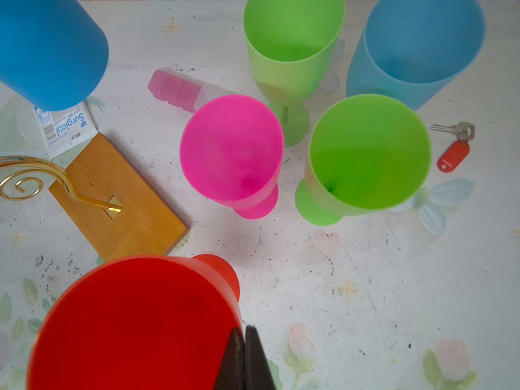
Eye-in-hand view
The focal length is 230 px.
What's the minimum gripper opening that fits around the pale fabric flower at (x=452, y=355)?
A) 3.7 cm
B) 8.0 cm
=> A
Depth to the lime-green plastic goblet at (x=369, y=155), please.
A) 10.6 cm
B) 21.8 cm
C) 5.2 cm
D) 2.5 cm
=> B
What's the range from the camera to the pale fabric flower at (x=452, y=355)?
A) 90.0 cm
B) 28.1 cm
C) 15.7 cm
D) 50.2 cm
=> B
